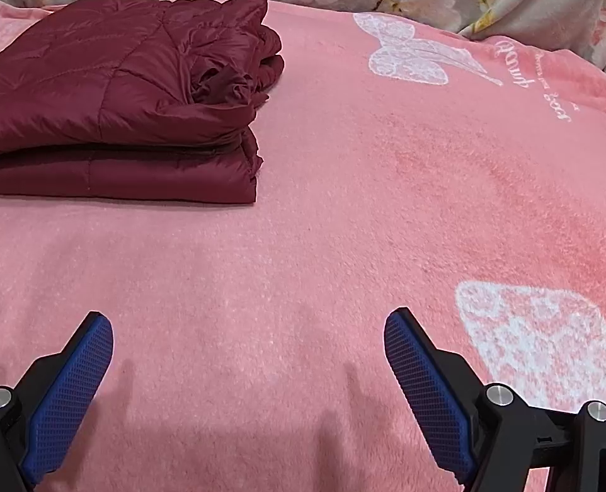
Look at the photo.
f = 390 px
Operator: By what amount is the spot at pixel (433, 6) deeper than the spot at pixel (288, 141)? Write numbers in words.
Robot: Thirty-one centimetres.
Operator: Camera distance of the spot at pixel (477, 48)? Write numbers in words.
Robot: Sixty centimetres.
Operator: How much distance separates the camera from the spot at pixel (248, 419)? Write numbers in words.
Robot: Fourteen centimetres.
Operator: Depth check: is the spot at pixel (121, 60) in front of the spot at pixel (42, 352) from the camera's point of view? (Y/N)
Robot: N.
Operator: Looking at this photo, what's the depth of the spot at pixel (164, 360)? Write numbers in words.
Robot: Fifteen centimetres.
Operator: The spot at pixel (121, 60) to the spot at pixel (433, 6), how far? Write numbers in words.
Robot: Sixty-three centimetres.
